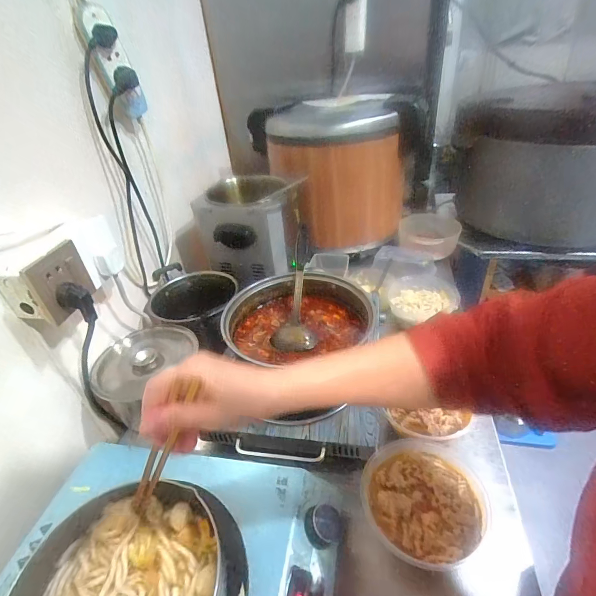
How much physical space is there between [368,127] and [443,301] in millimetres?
411

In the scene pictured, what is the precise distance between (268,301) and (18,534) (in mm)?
468

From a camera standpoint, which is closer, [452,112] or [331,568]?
[331,568]

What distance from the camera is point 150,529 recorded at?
37.4cm

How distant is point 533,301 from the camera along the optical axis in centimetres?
31.3

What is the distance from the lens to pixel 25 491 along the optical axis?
1.617ft

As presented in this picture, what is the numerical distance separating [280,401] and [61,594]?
27.6cm

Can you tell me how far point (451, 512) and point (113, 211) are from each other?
28.35 inches

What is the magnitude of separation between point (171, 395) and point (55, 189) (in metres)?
0.586

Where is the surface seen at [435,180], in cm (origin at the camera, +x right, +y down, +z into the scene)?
(46.3, -39.6, 122.3)

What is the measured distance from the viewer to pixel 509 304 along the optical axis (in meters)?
0.326

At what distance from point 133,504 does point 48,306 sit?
0.268 m

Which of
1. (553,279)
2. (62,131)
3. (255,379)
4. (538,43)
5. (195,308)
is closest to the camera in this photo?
(255,379)

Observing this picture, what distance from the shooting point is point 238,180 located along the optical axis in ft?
2.805

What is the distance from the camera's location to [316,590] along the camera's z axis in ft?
1.242

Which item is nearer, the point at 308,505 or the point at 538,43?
the point at 308,505

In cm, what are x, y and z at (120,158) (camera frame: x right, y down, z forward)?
(-32.3, -25.3, 65.7)

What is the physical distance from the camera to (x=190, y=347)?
649mm

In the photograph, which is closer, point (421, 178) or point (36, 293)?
point (36, 293)

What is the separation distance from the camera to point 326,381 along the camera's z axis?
1.075 feet

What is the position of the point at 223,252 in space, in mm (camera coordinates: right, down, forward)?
(-163, -100, 795)

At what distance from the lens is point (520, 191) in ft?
2.885

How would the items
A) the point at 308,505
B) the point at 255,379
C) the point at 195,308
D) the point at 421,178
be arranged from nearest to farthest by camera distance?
the point at 255,379 < the point at 308,505 < the point at 195,308 < the point at 421,178
